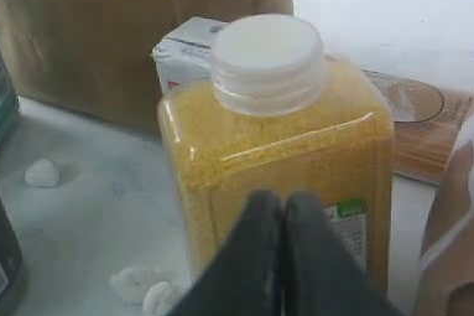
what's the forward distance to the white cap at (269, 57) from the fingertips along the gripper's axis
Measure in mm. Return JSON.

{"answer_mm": 94}

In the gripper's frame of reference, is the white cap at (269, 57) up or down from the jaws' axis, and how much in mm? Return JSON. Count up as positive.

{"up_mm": 5}

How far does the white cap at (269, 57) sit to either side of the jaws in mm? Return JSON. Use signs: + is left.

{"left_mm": 2}

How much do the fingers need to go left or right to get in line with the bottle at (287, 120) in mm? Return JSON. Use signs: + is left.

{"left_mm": -4}

